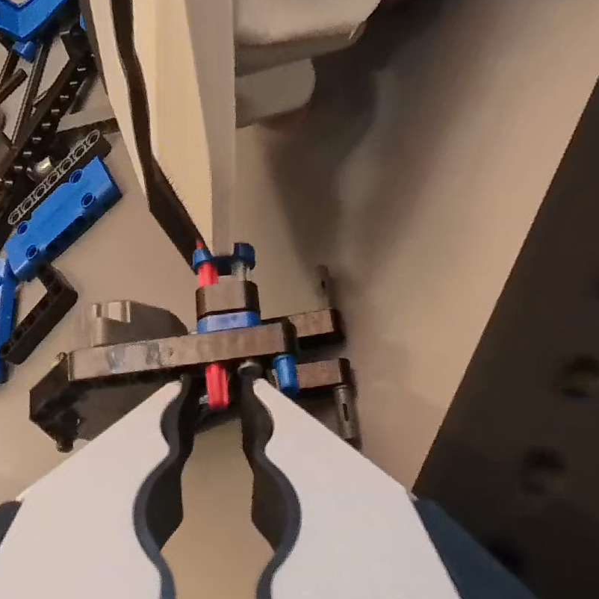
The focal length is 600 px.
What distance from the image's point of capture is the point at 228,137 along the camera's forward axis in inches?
5.72

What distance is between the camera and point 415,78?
219 mm

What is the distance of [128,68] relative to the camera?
6.60 inches

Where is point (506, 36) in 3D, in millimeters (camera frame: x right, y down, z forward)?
(57, -71, 211)

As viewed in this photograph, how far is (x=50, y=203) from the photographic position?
25.9 cm

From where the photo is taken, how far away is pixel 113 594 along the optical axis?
0.068 metres

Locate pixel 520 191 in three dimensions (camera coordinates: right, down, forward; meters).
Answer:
(0.057, -0.025, 0.183)

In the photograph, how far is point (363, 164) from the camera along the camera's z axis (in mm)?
210

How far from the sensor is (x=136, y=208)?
247 millimetres

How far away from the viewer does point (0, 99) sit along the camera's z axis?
0.327 metres

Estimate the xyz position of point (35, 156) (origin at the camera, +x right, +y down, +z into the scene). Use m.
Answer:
(-0.121, -0.060, 0.279)

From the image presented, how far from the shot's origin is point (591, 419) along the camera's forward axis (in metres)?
0.127
